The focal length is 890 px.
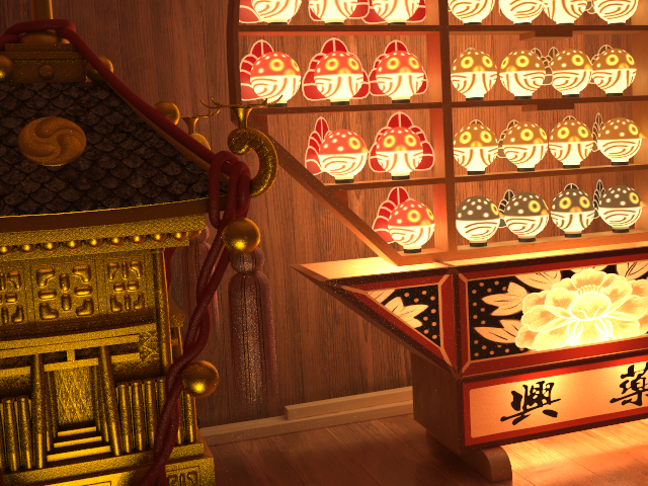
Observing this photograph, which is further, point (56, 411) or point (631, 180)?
point (631, 180)

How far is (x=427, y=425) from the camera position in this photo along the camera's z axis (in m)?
2.79

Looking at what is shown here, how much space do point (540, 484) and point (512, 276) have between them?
0.59 m

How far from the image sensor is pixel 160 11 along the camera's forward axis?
2.94 metres

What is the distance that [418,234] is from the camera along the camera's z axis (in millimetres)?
2592

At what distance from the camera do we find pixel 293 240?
3.14m

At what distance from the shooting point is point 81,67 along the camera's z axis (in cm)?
141

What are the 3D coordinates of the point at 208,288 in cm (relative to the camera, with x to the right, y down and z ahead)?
(-16, 6, 130)

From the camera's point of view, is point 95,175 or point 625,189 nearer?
point 95,175

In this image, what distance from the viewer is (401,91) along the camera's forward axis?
2.55 m

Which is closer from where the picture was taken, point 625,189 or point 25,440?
point 25,440

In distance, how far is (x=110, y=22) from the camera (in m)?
2.91

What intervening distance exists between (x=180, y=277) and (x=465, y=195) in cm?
108

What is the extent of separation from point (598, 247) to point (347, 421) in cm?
106

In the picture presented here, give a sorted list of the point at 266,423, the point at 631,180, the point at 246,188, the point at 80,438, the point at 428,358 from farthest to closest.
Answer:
the point at 631,180
the point at 266,423
the point at 428,358
the point at 80,438
the point at 246,188

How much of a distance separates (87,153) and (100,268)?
177mm

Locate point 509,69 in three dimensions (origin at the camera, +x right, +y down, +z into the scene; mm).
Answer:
(558, -522, 2646)

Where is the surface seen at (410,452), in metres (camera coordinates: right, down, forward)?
(0.27, 0.66, 2.82)

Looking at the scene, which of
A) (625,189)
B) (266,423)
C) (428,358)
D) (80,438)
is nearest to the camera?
(80,438)

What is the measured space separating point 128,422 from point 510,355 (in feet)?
4.84

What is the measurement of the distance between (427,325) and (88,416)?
4.17 ft

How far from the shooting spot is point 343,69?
8.10 feet

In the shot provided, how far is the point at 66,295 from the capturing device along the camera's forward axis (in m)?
1.36
